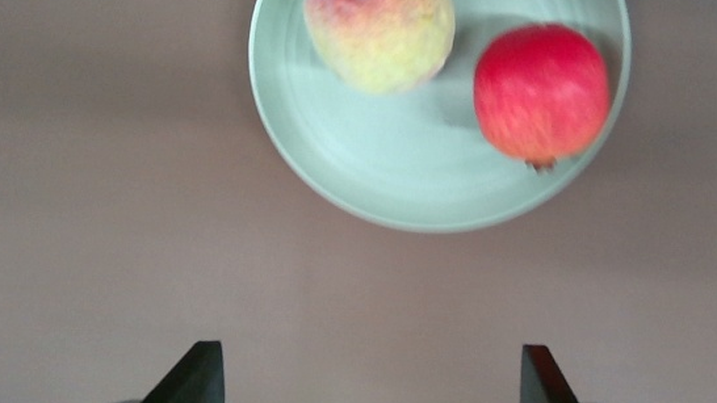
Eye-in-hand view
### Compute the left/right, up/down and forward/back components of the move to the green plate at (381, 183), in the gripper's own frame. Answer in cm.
0.8 to the left / 2.8 up / 20.2 forward

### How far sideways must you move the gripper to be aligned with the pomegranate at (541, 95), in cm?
7.8 to the right

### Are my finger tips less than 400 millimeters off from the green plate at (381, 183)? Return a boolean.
True

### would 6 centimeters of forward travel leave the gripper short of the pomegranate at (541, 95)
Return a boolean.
True

